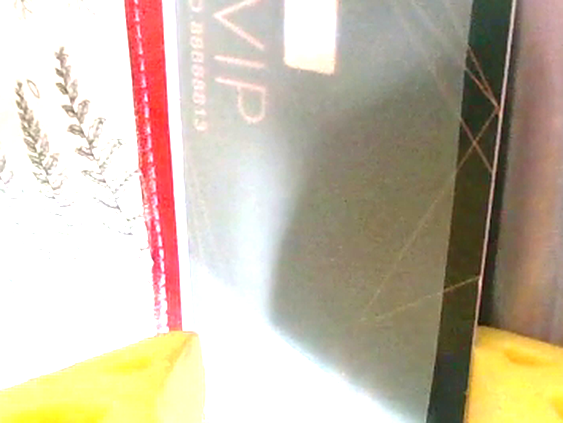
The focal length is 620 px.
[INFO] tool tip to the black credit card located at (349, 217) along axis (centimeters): 1
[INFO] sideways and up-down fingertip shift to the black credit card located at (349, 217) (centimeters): right: 0, up: 2
